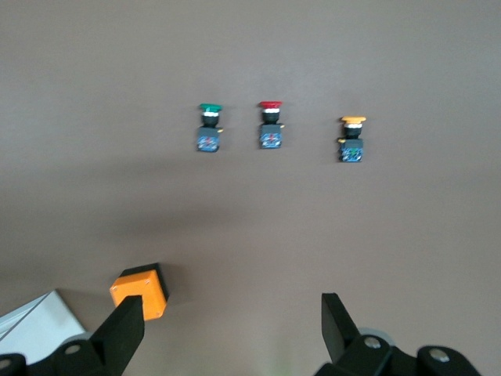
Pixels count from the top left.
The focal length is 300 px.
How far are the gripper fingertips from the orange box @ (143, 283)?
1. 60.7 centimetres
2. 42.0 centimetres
2
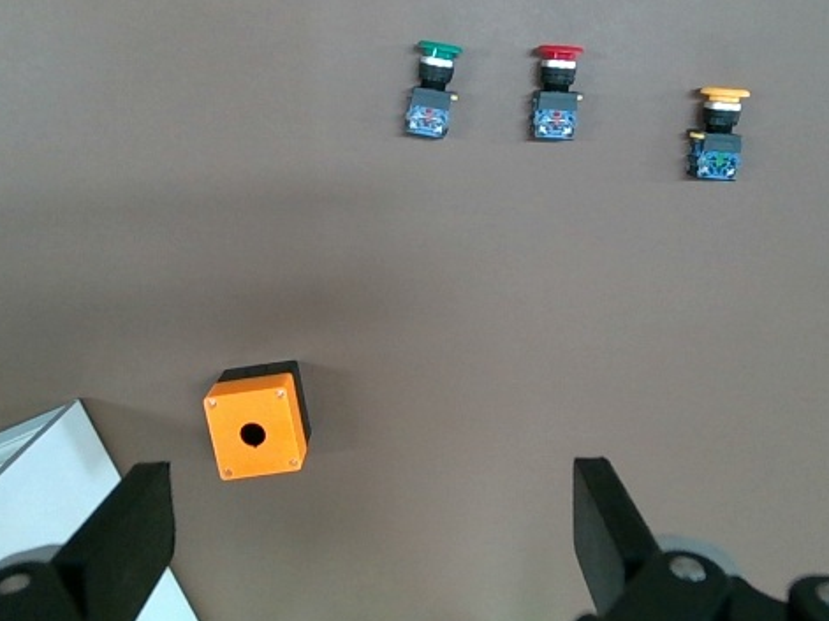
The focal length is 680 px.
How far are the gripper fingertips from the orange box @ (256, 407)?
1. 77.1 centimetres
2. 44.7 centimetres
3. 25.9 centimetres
2
